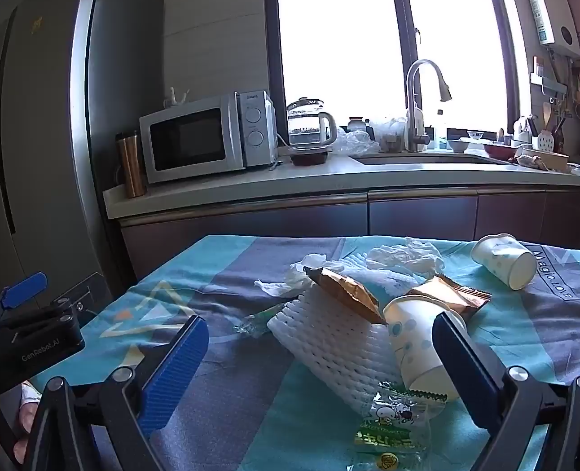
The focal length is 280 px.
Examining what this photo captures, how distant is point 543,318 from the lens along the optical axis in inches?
7.97

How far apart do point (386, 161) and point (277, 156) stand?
16.53 inches

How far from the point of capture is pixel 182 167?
0.848 m

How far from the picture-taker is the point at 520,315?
0.221 meters

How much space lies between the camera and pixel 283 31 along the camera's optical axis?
1.102m

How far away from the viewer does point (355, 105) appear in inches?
48.02

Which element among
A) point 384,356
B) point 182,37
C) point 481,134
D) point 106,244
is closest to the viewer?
point 384,356

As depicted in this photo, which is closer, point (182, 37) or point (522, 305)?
point (522, 305)

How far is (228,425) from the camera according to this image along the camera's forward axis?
174mm

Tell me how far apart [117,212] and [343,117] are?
1.019 metres

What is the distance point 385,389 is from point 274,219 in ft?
1.877

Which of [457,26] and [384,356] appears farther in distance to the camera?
[457,26]

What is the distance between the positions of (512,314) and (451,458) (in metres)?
0.193

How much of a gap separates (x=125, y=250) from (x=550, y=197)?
146.6cm

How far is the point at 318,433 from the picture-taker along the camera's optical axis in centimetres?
16.3

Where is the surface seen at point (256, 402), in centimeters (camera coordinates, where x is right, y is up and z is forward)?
(-3.1, -13.6, 19.6)

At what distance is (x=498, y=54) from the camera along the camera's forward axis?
1030 mm

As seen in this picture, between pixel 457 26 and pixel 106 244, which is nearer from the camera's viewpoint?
pixel 106 244

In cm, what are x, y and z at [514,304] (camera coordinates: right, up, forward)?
(26.4, -8.2, 24.0)

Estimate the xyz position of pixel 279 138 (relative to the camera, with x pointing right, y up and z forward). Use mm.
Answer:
(-53, 422, 1147)

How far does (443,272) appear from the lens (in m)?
0.336

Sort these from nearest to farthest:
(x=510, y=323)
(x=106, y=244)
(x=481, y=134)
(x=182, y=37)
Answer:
1. (x=510, y=323)
2. (x=106, y=244)
3. (x=182, y=37)
4. (x=481, y=134)

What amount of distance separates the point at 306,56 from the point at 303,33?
13.4 centimetres
